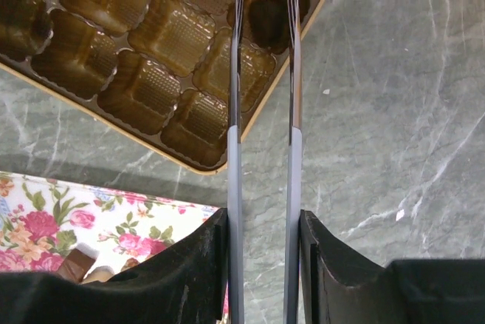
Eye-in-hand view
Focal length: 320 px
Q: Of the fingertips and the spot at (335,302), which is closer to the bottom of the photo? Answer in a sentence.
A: The spot at (335,302) is nearer the bottom of the photo than the fingertips.
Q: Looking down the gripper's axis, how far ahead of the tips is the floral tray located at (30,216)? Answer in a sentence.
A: The fingertips would draw even with the floral tray located at (30,216) after a forward move of 2.3 inches.
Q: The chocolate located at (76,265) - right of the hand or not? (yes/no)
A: no
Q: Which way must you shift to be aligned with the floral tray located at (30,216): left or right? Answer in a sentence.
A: From the hand's current position, the floral tray located at (30,216) is to the left.
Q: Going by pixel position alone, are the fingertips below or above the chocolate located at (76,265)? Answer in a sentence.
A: In the photo, the fingertips are above the chocolate located at (76,265).
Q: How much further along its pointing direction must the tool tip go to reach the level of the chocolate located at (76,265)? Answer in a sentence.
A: Depth-wise, along the approach, the chocolate located at (76,265) lies in front of the fingers by 1.1 inches.
